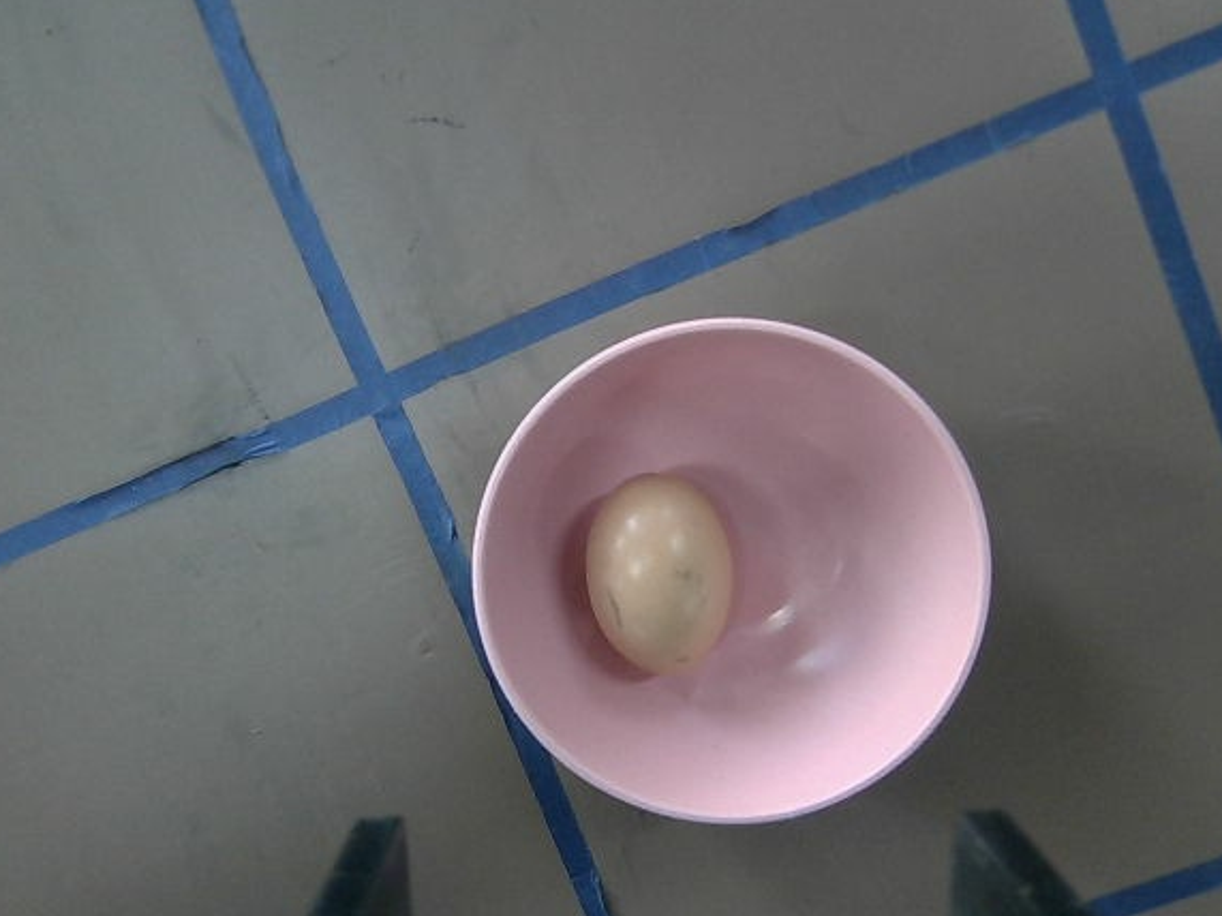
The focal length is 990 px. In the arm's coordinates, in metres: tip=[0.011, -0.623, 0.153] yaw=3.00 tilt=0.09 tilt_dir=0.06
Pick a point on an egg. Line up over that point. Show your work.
Egg: pixel (660, 561)
Going straight down, the gripper lands at: (677, 642)
Offset right in the image ≈ -0.005 m
Offset up in the image ≈ 0.023 m
Image right, in the arm's axes = (cos(yaw), sin(yaw)) = (cos(3.00), sin(3.00)) = (-0.990, 0.141)
Image up, in the arm's axes = (-sin(yaw), cos(yaw)) = (-0.141, -0.990)
Move = offset right * image right + offset up * image up = -0.005 * (-0.990, 0.141) + 0.023 * (-0.141, -0.990) = (0.002, -0.023) m
Target = tip + move = (0.011, -0.623) + (0.002, -0.023) = (0.013, -0.646) m
Distance to move = sqrt(0.002^2 + (-0.023)^2) = 0.023 m
Lined up before the move (within 0.02 m)? 0.023 >= 0.02, so no
